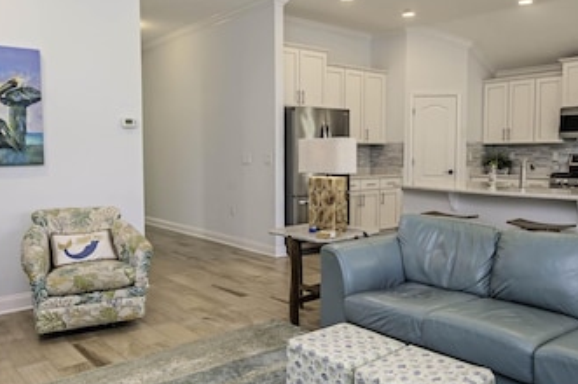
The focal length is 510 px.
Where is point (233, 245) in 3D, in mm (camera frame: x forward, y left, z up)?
(6624, 728, -686)

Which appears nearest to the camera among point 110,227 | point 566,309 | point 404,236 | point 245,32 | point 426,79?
point 566,309

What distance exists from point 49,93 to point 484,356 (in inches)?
144

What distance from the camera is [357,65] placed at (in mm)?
7578

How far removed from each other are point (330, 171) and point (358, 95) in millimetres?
3630

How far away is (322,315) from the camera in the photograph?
129 inches

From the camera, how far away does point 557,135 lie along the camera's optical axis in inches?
278

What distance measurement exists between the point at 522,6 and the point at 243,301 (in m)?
4.91

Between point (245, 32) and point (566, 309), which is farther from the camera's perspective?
point (245, 32)

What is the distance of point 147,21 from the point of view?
6.88 meters

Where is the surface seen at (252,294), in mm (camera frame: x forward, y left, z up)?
(4528, 327, -899)

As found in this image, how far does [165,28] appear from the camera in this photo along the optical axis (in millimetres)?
7268

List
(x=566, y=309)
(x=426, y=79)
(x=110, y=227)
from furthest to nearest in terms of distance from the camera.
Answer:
(x=426, y=79) > (x=110, y=227) > (x=566, y=309)

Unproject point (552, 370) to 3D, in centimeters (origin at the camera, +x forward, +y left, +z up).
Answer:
(217, -110, -75)

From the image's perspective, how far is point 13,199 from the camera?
3994 millimetres

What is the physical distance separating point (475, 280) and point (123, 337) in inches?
91.5

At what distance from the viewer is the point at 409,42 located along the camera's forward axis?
23.8 ft

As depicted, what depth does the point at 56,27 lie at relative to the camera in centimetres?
410

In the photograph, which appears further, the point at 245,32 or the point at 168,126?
the point at 168,126

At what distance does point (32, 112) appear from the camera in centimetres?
400

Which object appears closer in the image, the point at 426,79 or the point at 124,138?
the point at 124,138

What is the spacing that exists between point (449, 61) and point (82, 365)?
641 cm

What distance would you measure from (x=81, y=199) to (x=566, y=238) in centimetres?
360
